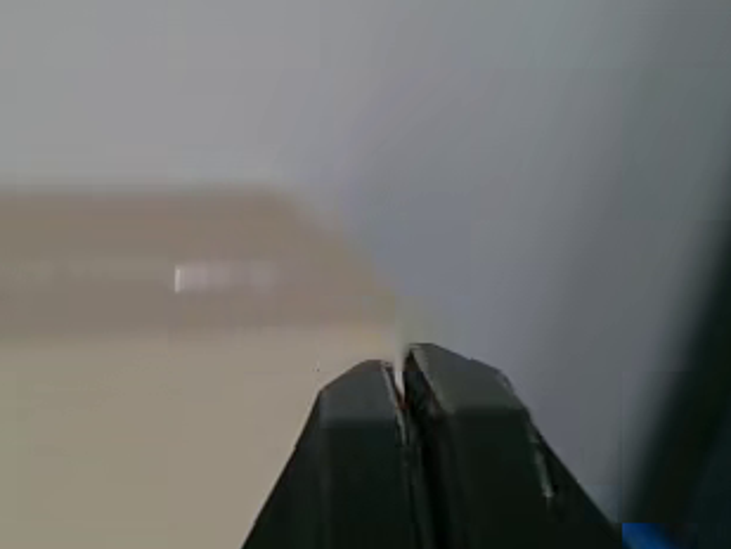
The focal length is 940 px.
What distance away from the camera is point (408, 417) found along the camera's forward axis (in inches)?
3.19

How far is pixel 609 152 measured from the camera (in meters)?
0.86

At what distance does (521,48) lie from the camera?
2.566 feet

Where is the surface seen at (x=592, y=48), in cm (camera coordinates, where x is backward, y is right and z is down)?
(-81.0, 19.0, -19.0)

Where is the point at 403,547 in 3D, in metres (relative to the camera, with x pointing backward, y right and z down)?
(-0.065, 0.003, 0.019)

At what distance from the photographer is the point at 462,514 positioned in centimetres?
6.7

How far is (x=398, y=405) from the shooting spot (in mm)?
81

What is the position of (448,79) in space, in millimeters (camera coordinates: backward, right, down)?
(-763, 65, -155)

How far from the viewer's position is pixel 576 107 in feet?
2.70

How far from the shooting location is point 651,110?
0.86 meters

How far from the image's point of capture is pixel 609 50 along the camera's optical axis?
2.683ft

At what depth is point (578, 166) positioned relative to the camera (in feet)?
2.78
